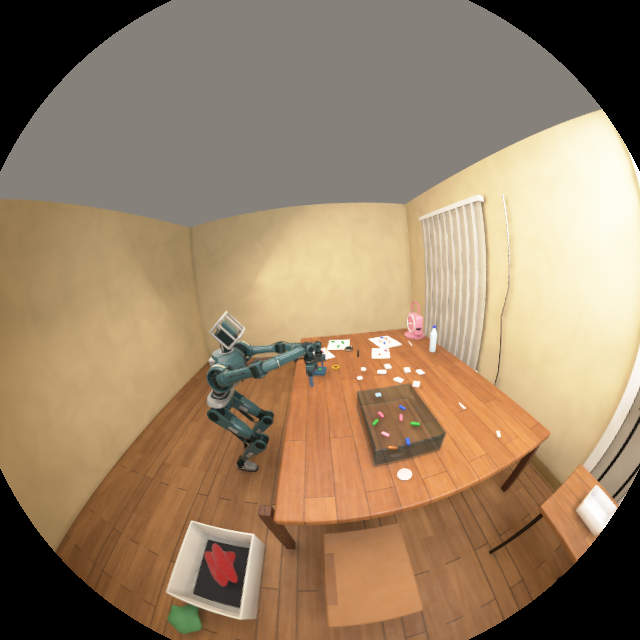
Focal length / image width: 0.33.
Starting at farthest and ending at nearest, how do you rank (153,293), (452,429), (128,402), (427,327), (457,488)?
(427,327), (153,293), (128,402), (452,429), (457,488)

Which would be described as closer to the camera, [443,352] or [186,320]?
[443,352]

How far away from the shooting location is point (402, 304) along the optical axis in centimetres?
378.1

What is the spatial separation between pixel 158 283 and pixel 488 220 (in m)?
4.23

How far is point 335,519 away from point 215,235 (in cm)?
413.6

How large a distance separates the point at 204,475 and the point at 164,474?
450 millimetres

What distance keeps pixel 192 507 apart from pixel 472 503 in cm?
212.9

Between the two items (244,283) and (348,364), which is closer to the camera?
(348,364)

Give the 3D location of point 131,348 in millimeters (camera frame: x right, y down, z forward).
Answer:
(-2317, 350, 1871)

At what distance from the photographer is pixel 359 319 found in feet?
12.56

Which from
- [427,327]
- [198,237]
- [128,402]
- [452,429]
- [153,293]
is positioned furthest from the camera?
[198,237]

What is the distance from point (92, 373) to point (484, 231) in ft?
13.97

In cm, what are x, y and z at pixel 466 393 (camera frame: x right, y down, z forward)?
(103.7, 52.0, 119.4)

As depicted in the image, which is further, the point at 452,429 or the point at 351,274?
the point at 351,274

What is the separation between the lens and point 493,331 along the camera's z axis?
1670 mm

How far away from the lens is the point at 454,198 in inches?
75.89

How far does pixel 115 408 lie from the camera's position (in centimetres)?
141.7

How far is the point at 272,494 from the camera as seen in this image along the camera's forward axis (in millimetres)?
1237

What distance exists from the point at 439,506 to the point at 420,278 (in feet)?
10.56

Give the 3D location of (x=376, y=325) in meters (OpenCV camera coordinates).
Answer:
(1.053, 0.103, 3.867)

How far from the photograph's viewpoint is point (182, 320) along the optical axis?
3.12 metres

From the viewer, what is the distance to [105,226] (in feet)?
4.43

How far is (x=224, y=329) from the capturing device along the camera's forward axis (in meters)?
1.23
